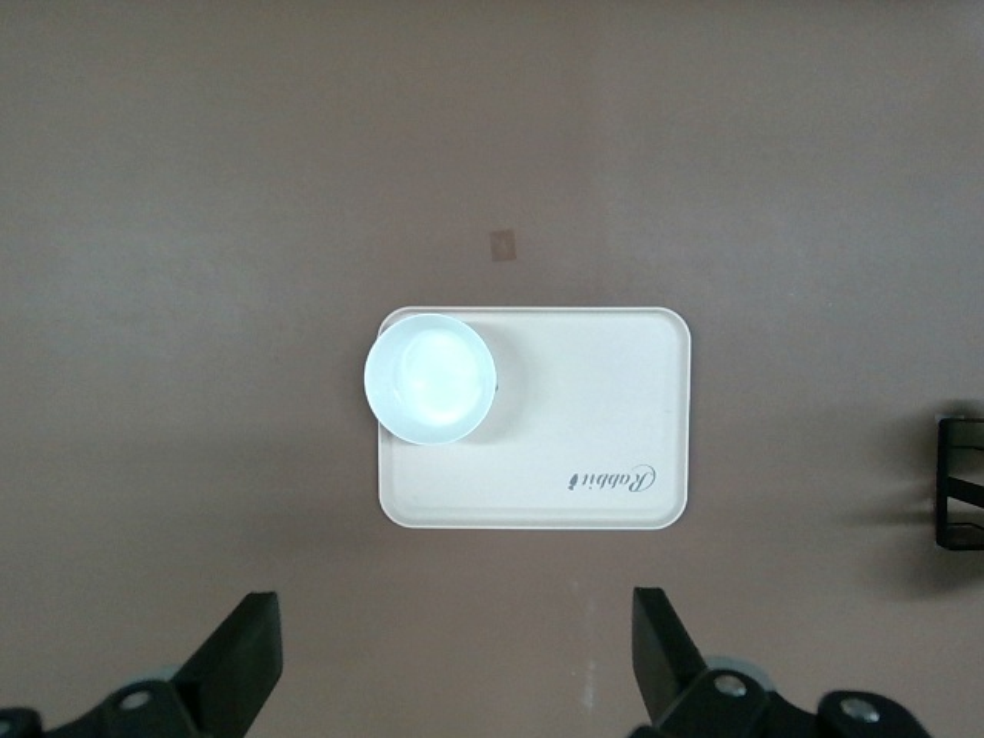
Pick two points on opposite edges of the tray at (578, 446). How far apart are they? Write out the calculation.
Real size ≈ 21.9 cm
Edge pixels: (534, 308), (534, 528)
Apparent size = 528 - 308 = 220 px
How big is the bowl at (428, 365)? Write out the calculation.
Real size ≈ 11.9 cm
Edge pixels: (365, 378), (495, 378)
Apparent size = 495 - 365 = 130 px
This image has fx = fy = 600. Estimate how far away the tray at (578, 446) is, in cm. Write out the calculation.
Distance = focal length · real size / apparent size = 600 · 21.9 / 220 = 59.7 cm
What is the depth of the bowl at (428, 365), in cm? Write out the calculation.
Distance = focal length · real size / apparent size = 600 · 11.9 / 130 = 54.9 cm
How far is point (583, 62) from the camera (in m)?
0.571
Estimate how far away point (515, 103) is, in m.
0.575
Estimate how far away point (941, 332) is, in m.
0.581
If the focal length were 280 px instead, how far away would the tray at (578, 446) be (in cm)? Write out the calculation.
Distance = focal length · real size / apparent size = 280 · 21.9 / 220 = 27.9 cm
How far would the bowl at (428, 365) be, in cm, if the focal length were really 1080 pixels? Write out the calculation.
Distance = focal length · real size / apparent size = 1080 · 11.9 / 130 = 98.9 cm
